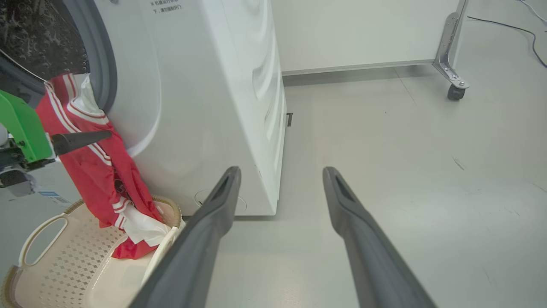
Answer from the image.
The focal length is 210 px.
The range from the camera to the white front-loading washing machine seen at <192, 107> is 23.0 cm.
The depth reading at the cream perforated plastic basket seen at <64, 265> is 34.9 cm.
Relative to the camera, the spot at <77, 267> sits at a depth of 36.9 cm.
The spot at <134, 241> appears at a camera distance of 35.8 cm.
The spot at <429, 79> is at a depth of 67.7 cm.
